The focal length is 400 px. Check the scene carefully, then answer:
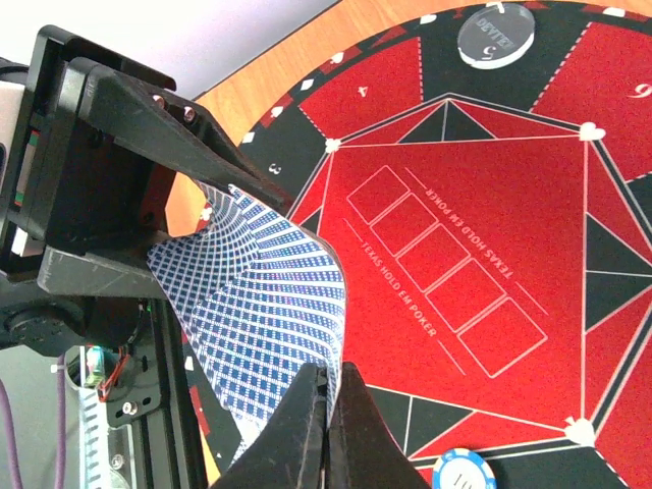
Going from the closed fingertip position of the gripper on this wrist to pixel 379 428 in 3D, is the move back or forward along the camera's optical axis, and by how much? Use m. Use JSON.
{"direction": "back", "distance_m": 0.034}

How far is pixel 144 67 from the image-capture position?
0.172m

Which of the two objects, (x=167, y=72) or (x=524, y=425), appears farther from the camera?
(x=167, y=72)

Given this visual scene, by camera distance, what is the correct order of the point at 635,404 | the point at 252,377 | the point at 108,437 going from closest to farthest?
the point at 252,377, the point at 635,404, the point at 108,437

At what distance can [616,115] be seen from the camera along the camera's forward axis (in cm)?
28.3

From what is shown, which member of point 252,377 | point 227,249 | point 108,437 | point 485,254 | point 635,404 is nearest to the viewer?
point 252,377

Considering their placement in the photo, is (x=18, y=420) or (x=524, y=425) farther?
(x=18, y=420)

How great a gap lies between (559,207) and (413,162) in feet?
0.385

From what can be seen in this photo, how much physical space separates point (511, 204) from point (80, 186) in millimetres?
273

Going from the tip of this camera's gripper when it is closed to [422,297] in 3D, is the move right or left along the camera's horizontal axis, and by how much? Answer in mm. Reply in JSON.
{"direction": "right", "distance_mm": 71}

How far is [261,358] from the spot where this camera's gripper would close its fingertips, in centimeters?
2.3

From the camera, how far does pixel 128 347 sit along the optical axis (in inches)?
15.39

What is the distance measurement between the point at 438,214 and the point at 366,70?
0.174 m

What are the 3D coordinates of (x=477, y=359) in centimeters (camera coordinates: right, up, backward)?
(10.4, -8.0, -27.2)

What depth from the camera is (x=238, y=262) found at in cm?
13.4

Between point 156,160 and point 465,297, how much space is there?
22.9cm

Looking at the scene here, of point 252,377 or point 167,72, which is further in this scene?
point 167,72

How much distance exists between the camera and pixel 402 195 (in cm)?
33.5

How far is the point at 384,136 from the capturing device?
36.1 cm

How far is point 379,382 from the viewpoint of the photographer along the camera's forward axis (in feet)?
0.967

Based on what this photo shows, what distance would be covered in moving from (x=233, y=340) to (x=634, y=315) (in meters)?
0.253

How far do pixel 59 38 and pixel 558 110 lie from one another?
0.318m

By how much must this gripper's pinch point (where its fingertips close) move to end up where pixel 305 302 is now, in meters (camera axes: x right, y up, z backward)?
(-0.007, 0.016, -0.013)

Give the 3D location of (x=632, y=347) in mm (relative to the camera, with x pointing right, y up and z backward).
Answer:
(186, -64, -239)

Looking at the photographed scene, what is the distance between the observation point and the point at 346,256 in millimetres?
340

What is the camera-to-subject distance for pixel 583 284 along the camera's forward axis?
260 millimetres

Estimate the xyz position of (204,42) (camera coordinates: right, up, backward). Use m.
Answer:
(-0.157, 0.260, -0.513)
